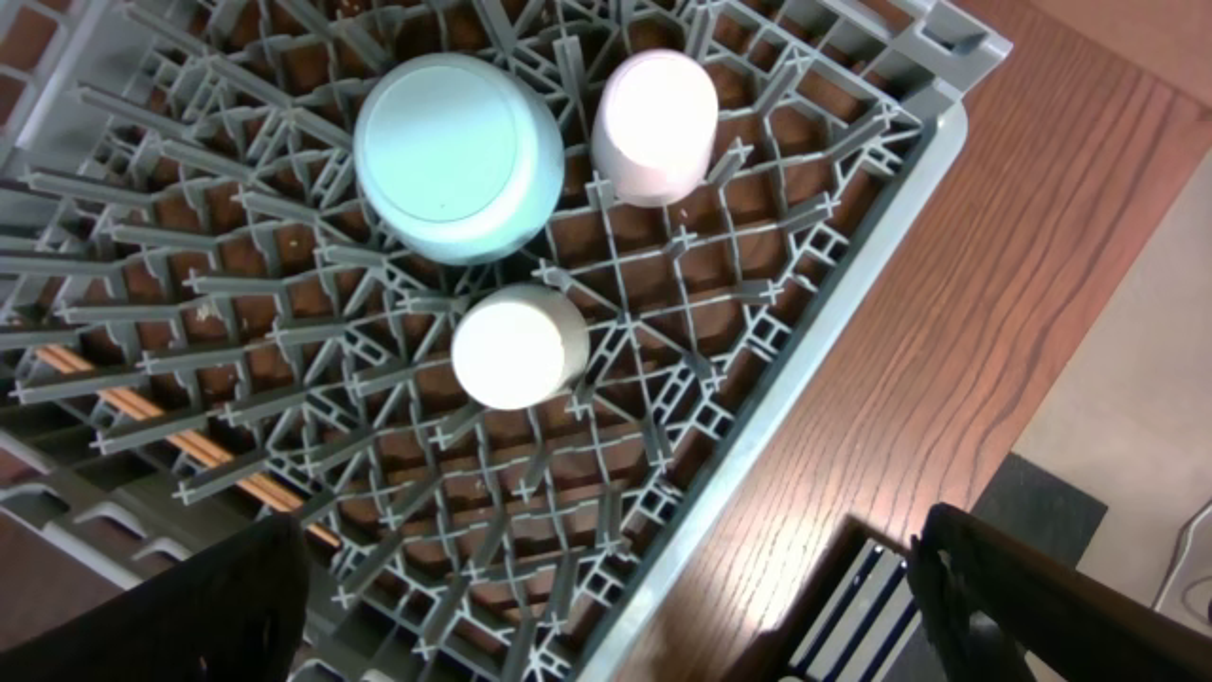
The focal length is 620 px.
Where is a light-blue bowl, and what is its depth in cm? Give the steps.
Position in the image: (457, 133)
Edge pixels: (382, 80), (534, 232)
Apparent size = √((534 − 382)² + (232 − 80)²) = 215 px
Real size ≈ 11.2 cm
Depth = focal length × real size / apparent size = 620 × 11.2 / 215 = 32.3 cm
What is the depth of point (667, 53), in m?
0.298
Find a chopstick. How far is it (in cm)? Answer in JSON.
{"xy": [57, 357], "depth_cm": 41.4}
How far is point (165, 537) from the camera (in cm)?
37.3
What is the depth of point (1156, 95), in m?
0.394
